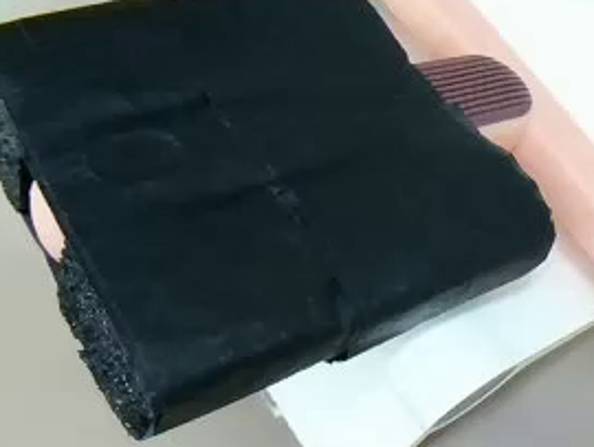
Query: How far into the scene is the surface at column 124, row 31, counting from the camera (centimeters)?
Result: approx. 14.3 centimeters
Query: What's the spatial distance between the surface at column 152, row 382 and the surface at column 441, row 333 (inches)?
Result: approx. 2.6 inches
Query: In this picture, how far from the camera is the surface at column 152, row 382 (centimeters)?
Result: approx. 11.0 centimeters
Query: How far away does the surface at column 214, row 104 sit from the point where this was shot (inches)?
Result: approx. 5.5 inches
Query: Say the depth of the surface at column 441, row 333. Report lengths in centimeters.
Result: approx. 15.6 centimeters
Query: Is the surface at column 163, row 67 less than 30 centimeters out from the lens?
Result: yes
